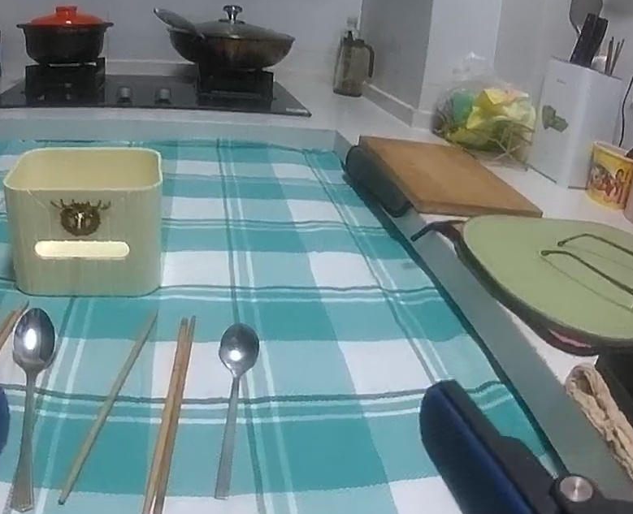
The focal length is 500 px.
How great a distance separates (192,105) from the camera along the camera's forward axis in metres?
1.034

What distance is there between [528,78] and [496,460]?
43.76 inches

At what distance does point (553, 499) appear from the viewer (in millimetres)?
74

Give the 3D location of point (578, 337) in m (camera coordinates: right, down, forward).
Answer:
(0.260, 0.079, 0.437)

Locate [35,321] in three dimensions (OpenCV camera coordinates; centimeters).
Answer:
(-24.7, 6.1, 39.1)

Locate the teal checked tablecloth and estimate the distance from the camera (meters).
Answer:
(302, 241), 0.676 meters

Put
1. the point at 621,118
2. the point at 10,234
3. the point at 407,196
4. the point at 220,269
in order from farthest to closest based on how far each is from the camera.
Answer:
the point at 621,118 > the point at 407,196 > the point at 220,269 > the point at 10,234

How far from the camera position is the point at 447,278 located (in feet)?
1.941

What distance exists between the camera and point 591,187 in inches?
36.03

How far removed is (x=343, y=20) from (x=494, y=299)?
125.6 cm

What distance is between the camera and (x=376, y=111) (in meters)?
1.283

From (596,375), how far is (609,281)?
177 mm

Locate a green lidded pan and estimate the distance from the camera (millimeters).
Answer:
(586, 285), 522 millimeters

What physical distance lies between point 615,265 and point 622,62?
0.554 meters

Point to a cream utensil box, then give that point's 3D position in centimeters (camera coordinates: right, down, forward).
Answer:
[84, 221], at (-22.1, -3.4, 44.2)

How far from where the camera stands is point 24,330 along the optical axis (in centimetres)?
38.3

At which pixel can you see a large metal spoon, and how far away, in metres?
[32,388], 0.353 metres

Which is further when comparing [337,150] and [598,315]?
[337,150]

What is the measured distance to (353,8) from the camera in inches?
57.20

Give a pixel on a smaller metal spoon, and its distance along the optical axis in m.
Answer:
(236, 395), 0.407 m

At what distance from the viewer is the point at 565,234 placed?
65.3 centimetres

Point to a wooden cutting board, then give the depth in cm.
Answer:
(445, 177), 77.3 cm
